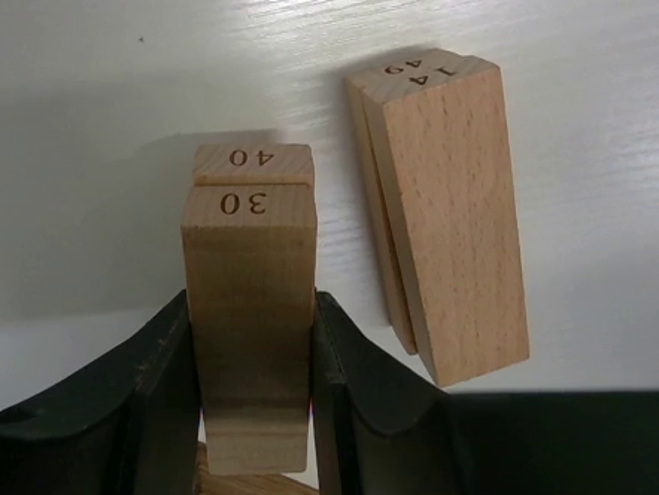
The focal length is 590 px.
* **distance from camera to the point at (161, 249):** 0.142 m
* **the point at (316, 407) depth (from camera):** 0.109 m
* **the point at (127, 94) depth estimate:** 0.123 m
